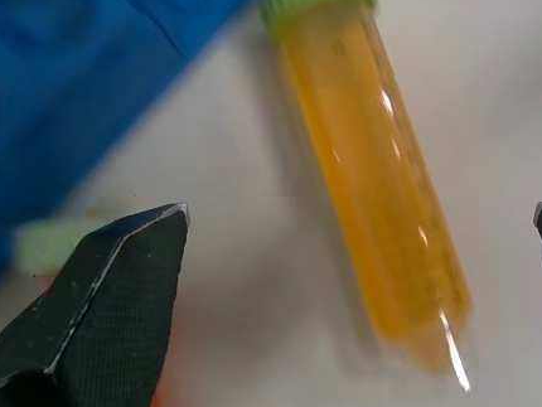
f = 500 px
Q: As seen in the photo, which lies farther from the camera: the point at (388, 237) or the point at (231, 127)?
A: The point at (231, 127), I'd say.
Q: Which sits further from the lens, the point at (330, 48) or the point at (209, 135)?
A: Farther: the point at (209, 135)
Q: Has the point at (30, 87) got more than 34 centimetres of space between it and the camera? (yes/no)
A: no
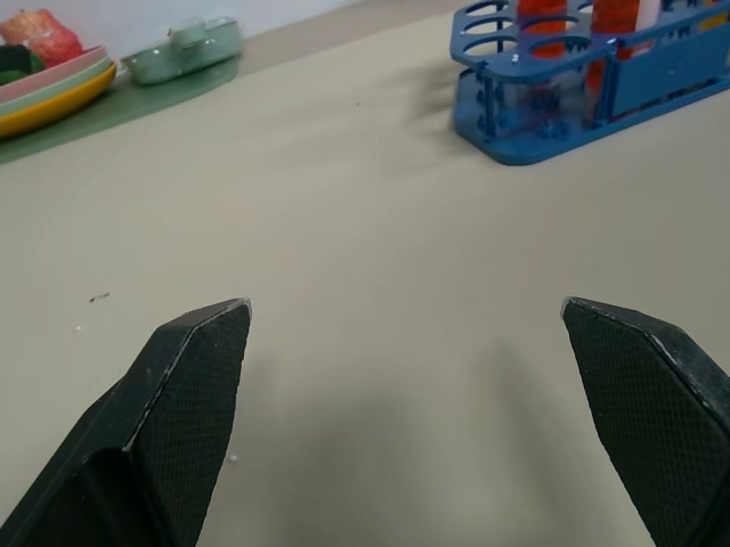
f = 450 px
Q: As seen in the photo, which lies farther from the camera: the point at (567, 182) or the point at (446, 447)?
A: The point at (567, 182), I'd say.
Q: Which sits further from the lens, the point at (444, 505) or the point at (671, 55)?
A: Farther: the point at (671, 55)
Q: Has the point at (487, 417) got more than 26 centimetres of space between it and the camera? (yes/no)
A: no
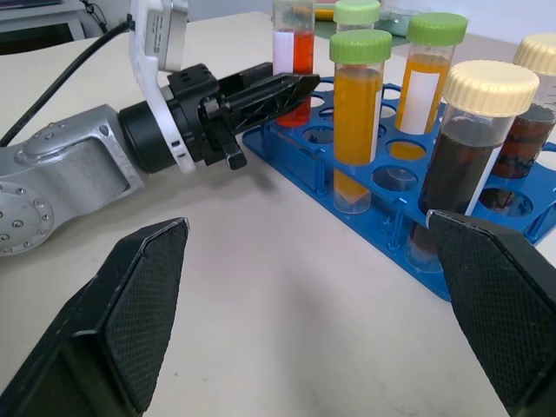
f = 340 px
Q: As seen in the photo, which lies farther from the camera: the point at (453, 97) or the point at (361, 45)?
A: The point at (361, 45), I'd say.
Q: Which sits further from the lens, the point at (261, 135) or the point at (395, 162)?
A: Farther: the point at (261, 135)
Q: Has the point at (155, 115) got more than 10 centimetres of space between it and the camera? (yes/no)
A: yes
